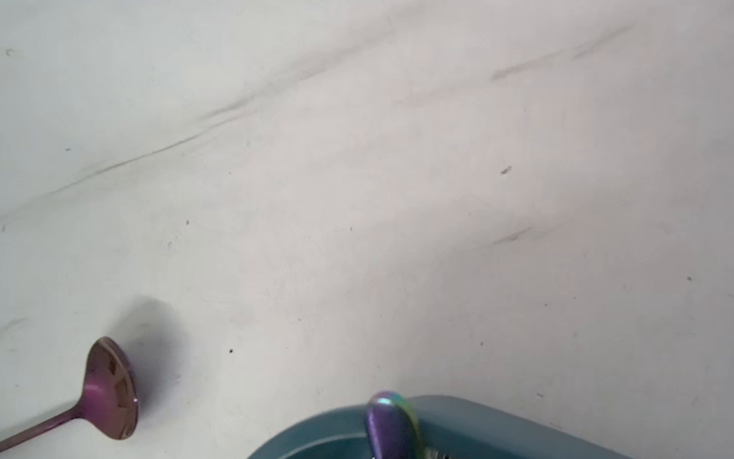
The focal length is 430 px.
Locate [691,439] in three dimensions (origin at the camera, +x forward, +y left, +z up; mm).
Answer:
(112, -99, -59)

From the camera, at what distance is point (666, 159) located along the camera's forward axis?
0.126m

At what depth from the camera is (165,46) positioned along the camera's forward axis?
0.211 m

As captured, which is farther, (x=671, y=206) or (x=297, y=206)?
(x=297, y=206)

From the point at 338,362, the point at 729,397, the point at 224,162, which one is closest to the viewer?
the point at 729,397

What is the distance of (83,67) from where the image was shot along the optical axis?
0.229m

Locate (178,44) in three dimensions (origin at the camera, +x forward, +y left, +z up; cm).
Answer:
(20.8, 7.7, 7.1)

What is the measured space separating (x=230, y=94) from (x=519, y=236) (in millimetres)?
129

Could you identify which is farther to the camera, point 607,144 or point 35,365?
point 35,365

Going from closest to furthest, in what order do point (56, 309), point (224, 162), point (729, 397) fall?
point (729, 397)
point (224, 162)
point (56, 309)

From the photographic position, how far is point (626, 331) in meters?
0.124

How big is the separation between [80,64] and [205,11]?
0.069 meters

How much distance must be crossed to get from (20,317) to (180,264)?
3.73 inches

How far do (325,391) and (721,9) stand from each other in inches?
6.97

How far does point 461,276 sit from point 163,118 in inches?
5.65

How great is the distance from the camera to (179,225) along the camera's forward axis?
198 mm

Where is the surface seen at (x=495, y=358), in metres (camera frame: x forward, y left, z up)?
(0.140, -0.044, -0.041)

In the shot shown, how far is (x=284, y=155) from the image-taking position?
0.181 meters

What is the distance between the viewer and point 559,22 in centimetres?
14.5

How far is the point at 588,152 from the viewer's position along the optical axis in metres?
0.136

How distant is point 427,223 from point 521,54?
62 mm

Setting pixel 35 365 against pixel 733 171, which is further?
pixel 35 365

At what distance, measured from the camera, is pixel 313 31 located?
0.182 meters
